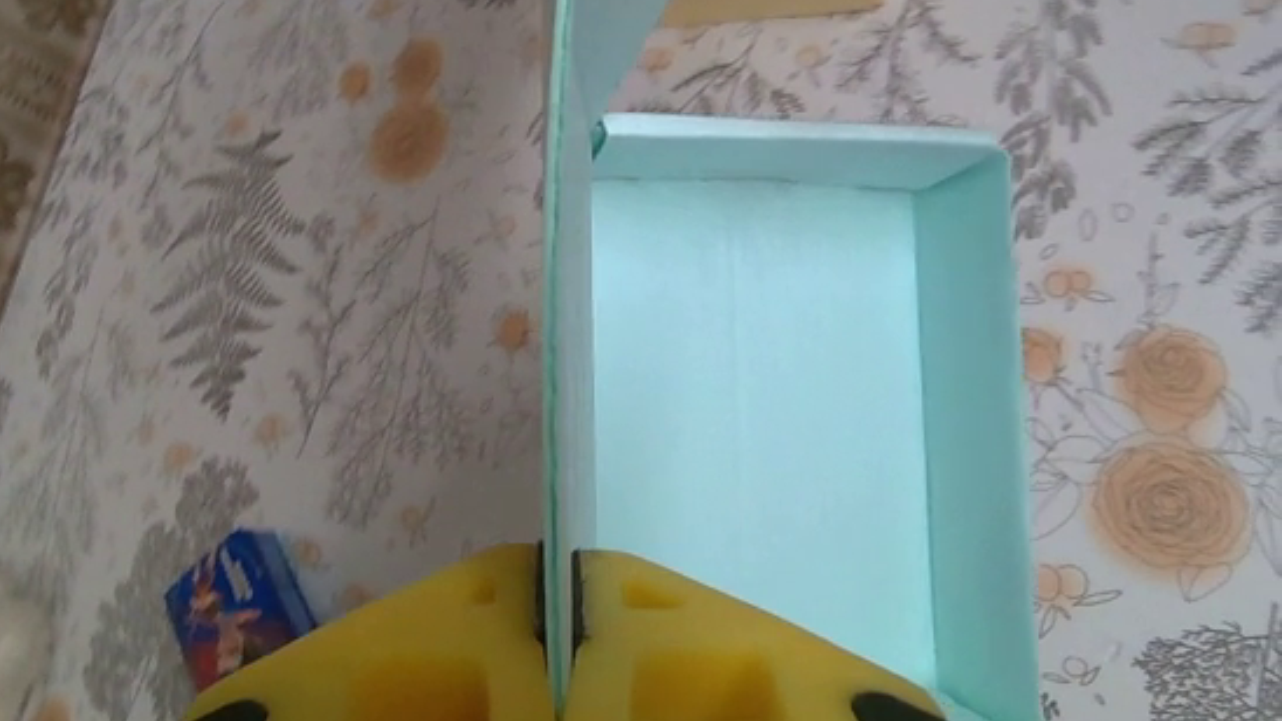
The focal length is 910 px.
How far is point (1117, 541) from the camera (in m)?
0.28
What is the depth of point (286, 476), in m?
0.42
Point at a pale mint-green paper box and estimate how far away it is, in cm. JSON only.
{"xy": [780, 303], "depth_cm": 25.9}
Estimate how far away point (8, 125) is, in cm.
58.1
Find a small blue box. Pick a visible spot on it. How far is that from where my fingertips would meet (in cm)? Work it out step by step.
Where the fingertips would meet: at (558, 597), depth ≈ 9.4 cm
Small blue box: at (239, 607), depth ≈ 37.3 cm
Forward = object depth - fingertip depth = 37.3 - 9.4 = 27.9 cm
Right of the fingertips ≈ -12.6 cm
Down from the fingertips ≈ 10.7 cm
Distance = sqrt(forward^2 + right^2 + down^2) = sqrt(27.9^2 + (-12.6)^2 + 10.7^2) = 32.4 cm
